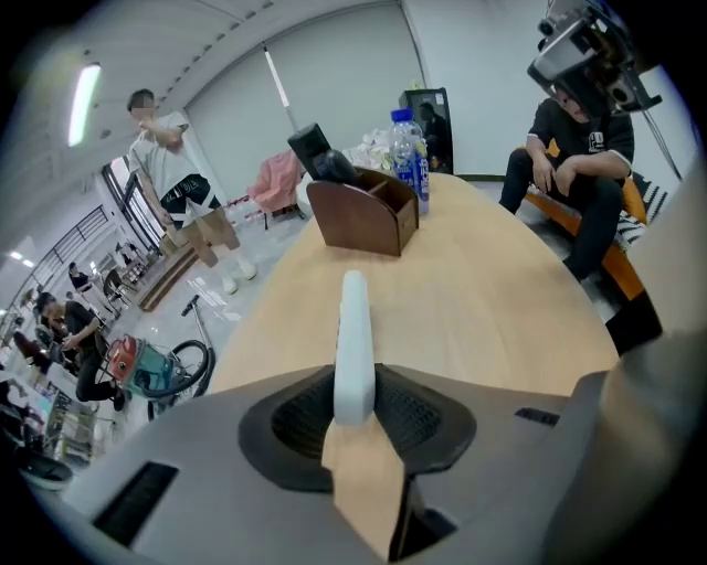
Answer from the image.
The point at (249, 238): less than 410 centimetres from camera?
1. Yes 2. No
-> 1
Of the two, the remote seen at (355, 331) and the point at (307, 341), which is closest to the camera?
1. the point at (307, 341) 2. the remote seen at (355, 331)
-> 2
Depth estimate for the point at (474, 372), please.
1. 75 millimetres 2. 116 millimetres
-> 2
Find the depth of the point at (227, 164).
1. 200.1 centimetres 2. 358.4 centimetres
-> 1
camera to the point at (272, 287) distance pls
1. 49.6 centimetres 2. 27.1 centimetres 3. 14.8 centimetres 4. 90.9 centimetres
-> 2
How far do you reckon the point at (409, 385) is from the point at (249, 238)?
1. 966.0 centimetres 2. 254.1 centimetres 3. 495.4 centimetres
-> 2
